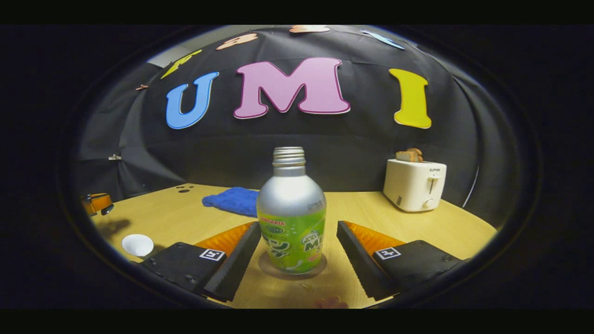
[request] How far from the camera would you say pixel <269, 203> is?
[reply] Approx. 12.8 cm
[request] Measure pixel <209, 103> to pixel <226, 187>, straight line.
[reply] Approx. 40.8 cm
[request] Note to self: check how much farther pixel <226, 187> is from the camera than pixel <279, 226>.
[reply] Approx. 44.4 cm
